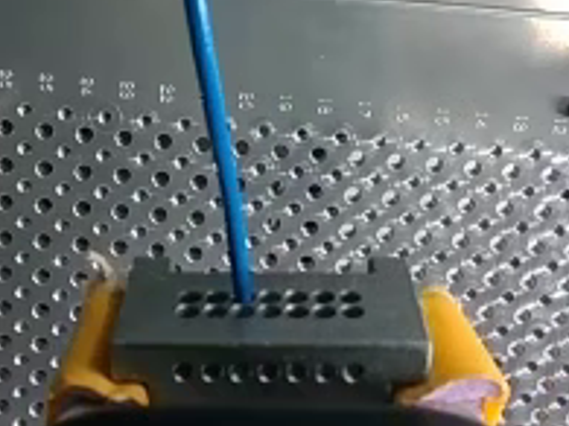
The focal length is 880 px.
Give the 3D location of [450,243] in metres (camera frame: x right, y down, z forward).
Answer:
(0.088, 0.016, 0.469)

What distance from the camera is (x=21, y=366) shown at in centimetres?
48.3

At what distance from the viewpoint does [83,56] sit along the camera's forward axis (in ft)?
1.407

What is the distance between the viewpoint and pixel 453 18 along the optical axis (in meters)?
0.429

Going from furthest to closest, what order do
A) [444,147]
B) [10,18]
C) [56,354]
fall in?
[56,354] → [444,147] → [10,18]

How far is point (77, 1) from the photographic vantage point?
42.0 centimetres

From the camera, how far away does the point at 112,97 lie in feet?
1.431

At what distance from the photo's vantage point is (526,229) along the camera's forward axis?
468mm

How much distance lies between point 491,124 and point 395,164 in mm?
52

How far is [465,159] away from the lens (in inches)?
17.83

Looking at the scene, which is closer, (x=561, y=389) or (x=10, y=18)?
(x=10, y=18)

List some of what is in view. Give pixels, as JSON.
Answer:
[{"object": "grey connector", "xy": [269, 328]}]

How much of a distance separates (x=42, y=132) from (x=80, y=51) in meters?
0.048

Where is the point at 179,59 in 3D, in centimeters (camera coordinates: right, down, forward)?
(-5.2, -7.6, 43.1)

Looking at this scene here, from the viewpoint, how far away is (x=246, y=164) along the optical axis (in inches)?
17.72

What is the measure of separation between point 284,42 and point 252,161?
0.063m

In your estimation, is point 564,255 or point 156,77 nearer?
point 156,77

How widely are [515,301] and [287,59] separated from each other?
7.13 inches
